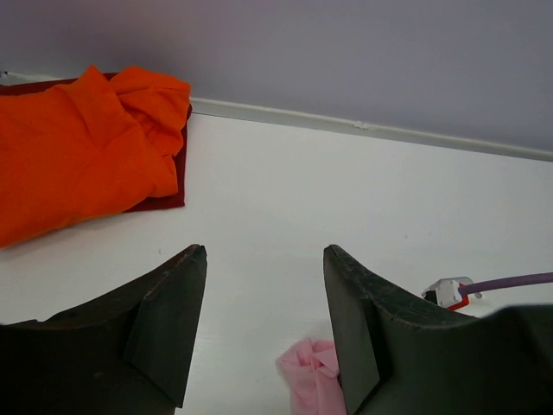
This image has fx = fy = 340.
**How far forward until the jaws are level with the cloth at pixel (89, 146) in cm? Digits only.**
26

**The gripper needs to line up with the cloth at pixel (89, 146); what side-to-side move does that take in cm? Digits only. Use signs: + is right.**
-24

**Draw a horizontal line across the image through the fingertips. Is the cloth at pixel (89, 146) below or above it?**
above

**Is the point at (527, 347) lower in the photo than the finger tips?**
yes

